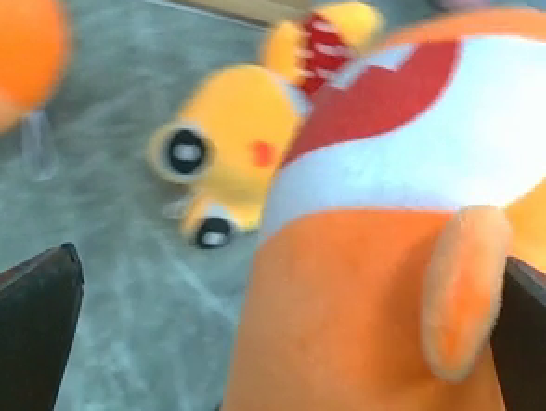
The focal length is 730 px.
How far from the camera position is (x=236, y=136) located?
17.68 inches

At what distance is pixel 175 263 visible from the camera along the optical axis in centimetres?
49.3

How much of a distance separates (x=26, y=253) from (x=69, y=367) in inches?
2.87

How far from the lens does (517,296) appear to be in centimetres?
12.5

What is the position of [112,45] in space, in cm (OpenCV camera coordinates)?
(-11.2, -11.2, 51.0)

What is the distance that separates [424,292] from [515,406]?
0.03 m

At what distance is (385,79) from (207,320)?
0.35 m

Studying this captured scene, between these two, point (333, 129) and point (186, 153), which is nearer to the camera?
point (333, 129)

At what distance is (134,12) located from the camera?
0.52 m

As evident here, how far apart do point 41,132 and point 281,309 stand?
14.20 inches

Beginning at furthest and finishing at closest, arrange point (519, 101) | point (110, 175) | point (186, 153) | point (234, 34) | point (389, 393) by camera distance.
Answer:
point (234, 34) → point (110, 175) → point (186, 153) → point (519, 101) → point (389, 393)

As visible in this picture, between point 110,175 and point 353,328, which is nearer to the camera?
point 353,328

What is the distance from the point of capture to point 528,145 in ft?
0.50

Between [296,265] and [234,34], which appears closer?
[296,265]

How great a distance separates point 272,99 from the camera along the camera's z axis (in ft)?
1.51

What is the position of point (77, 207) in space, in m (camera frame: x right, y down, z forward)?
(-0.124, 0.001, 0.470)

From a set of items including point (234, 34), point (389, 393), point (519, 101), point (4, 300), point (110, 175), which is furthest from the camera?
point (234, 34)

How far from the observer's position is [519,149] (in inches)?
6.04

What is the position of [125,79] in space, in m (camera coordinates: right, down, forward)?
(-0.102, -0.088, 0.508)

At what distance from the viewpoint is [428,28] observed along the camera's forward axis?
0.18m

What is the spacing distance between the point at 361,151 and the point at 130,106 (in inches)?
14.56

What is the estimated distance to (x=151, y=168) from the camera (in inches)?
19.76

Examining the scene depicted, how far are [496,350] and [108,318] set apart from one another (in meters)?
0.36
